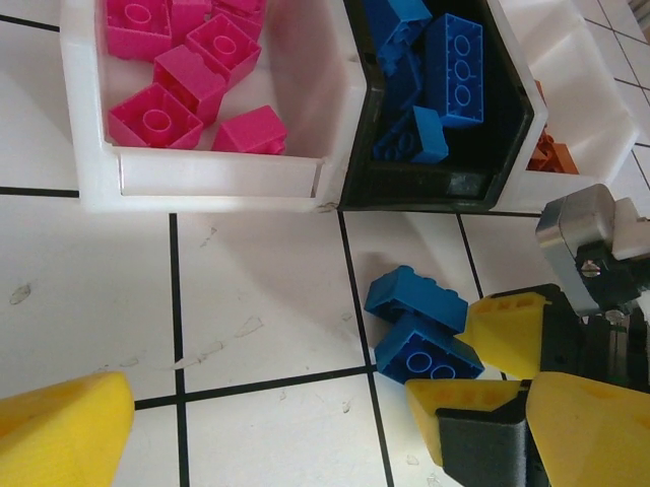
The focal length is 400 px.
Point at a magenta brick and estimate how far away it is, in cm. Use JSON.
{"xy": [256, 132], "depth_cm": 20.7}
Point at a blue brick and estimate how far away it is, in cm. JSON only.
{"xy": [454, 40], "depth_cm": 24.7}
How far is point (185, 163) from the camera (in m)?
0.17
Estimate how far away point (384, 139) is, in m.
0.26
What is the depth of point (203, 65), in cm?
20.8
